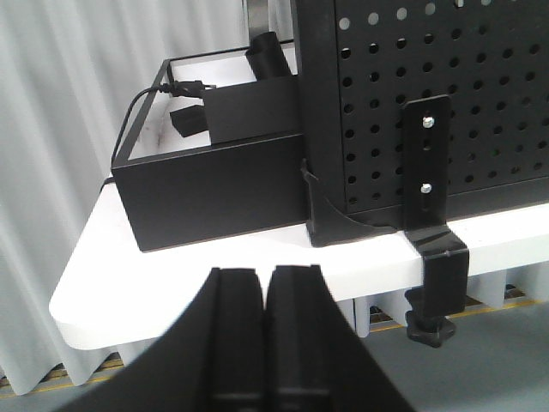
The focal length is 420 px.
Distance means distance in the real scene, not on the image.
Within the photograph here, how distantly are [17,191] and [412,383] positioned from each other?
1.111m

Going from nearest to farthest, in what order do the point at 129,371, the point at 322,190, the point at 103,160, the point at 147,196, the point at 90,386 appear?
the point at 129,371
the point at 322,190
the point at 147,196
the point at 103,160
the point at 90,386

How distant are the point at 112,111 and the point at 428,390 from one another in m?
1.047

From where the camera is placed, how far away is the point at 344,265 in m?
0.283

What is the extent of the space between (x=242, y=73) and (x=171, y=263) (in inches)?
16.27

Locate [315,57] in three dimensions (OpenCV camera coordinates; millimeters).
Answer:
(29, -72, 236)

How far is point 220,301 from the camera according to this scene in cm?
9.4

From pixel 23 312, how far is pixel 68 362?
18.9 centimetres

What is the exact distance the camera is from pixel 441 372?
3.754 ft

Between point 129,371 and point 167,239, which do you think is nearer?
point 129,371

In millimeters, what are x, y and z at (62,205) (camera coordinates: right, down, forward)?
(-478, 43, 1009)

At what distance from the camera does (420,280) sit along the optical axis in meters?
0.281

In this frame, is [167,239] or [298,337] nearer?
[298,337]

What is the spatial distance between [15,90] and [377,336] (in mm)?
1146

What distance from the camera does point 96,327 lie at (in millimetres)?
273

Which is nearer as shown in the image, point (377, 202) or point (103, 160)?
point (377, 202)

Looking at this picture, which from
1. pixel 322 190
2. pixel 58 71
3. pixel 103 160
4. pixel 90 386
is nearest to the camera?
pixel 322 190

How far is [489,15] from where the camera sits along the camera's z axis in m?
0.235

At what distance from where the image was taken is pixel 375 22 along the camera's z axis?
0.759ft

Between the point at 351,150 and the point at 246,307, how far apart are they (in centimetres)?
18.8

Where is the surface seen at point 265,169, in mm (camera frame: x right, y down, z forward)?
(1, -13, 298)

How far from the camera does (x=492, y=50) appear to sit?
9.63 inches

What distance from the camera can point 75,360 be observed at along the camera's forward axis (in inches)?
48.13
